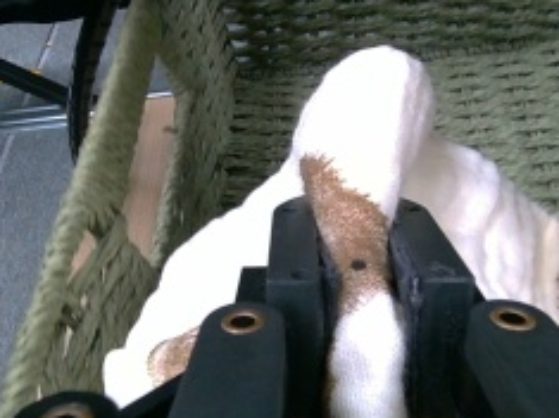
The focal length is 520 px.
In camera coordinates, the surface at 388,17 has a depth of 10.8 in.
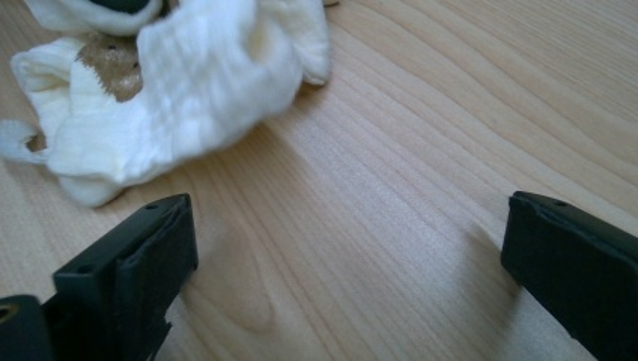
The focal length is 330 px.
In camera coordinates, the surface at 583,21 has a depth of 5.6 in.
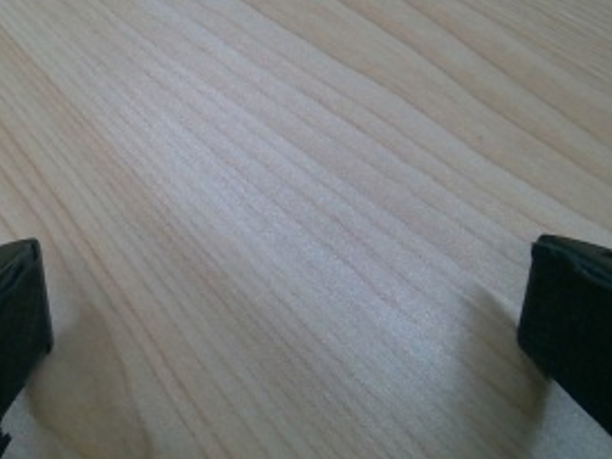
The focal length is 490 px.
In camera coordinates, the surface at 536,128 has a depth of 5.0 in.
